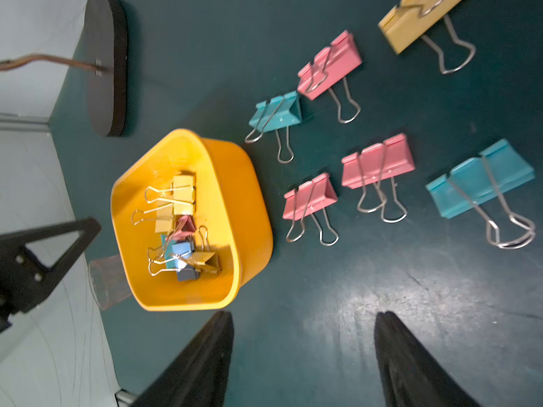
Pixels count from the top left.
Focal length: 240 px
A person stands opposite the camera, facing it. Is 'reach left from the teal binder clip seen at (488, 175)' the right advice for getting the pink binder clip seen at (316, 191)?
no

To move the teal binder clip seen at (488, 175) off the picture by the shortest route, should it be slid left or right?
right

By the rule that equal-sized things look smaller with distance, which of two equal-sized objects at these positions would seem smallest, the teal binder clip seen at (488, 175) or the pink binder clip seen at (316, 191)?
the pink binder clip

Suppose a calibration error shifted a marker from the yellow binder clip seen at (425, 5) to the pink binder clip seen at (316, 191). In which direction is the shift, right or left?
left

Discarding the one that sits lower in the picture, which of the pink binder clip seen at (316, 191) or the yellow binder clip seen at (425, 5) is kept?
the yellow binder clip

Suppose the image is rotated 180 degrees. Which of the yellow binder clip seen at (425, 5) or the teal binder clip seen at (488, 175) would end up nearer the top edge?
the teal binder clip

